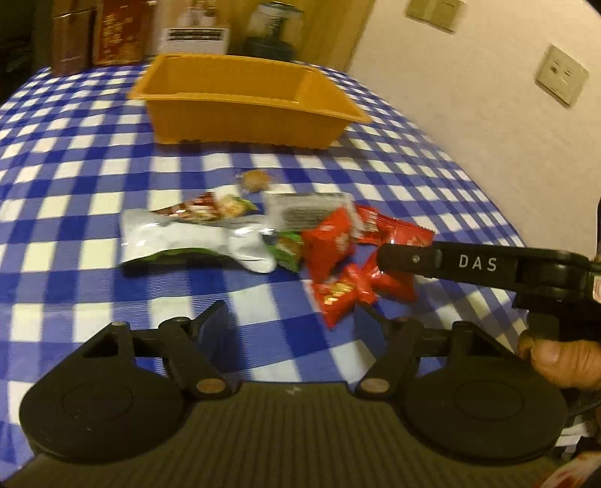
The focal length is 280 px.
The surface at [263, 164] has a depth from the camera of 11.8 inches.
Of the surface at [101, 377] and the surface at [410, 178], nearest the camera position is the surface at [101, 377].
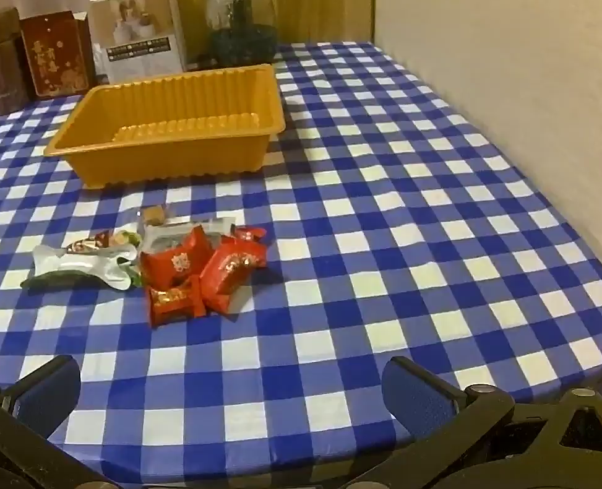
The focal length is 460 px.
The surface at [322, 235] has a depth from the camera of 17.4 inches.
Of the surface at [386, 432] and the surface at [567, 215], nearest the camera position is the surface at [386, 432].
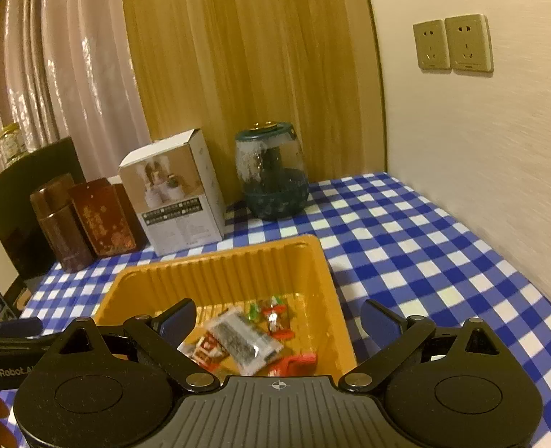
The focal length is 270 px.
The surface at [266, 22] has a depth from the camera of 16.8 inches.
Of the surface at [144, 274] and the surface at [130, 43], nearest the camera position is the surface at [144, 274].
